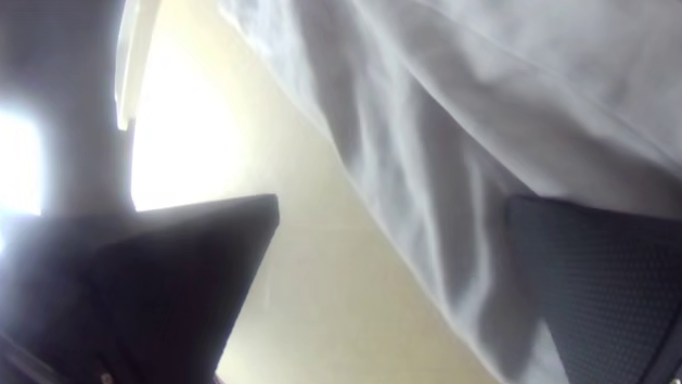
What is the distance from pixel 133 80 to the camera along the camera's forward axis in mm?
513

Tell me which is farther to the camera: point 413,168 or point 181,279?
point 413,168

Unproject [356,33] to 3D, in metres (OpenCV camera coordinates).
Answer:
(0.005, -0.067, 0.148)

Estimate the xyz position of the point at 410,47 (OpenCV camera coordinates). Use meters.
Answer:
(0.023, -0.049, 0.119)

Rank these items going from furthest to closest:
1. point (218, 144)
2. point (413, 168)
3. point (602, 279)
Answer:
point (218, 144)
point (413, 168)
point (602, 279)

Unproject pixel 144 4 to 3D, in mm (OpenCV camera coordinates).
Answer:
(-299, -249, 439)

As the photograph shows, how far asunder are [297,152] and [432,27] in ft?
0.41

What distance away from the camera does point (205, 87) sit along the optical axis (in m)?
0.31

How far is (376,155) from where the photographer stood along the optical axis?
14.3cm

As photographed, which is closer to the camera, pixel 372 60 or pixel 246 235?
pixel 246 235

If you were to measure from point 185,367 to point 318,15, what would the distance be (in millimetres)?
147

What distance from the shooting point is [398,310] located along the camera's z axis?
0.597ft

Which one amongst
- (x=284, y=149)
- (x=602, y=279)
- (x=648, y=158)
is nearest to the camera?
(x=602, y=279)

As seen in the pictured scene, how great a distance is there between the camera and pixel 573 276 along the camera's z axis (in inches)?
2.83

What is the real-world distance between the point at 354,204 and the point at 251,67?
13.1cm

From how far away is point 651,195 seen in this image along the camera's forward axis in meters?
0.09

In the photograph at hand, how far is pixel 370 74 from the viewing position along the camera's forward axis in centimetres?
14.3

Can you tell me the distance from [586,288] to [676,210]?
56 mm

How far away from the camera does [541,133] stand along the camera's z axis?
93mm

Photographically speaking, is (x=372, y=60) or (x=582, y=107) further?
(x=372, y=60)

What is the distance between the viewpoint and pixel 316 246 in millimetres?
222

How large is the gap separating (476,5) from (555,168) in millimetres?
59
